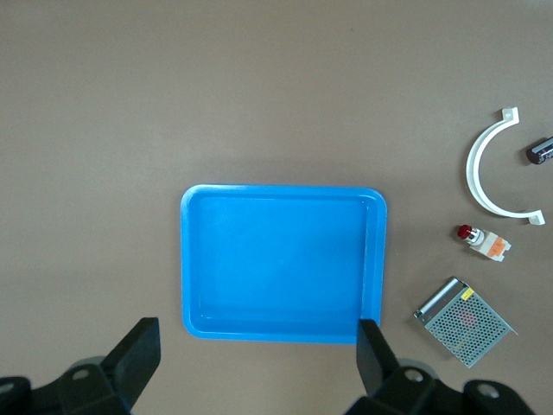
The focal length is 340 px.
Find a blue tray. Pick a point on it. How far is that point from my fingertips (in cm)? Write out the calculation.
Where the fingertips would meet: pixel (258, 337), depth ≈ 16.4 cm
Blue tray: pixel (282, 261), depth ≈ 58.3 cm
Ahead = object depth - fingertip depth = 58.3 - 16.4 = 41.9 cm
Right of the fingertips ≈ 1.7 cm
Down from the fingertips ≈ 2.5 cm
Straight-line distance = √(ahead² + right² + down²) = √(41.9² + 1.7² + 2.5²) = 42.0 cm
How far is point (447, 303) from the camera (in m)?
0.55
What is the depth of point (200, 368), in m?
0.61
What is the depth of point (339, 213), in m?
0.57
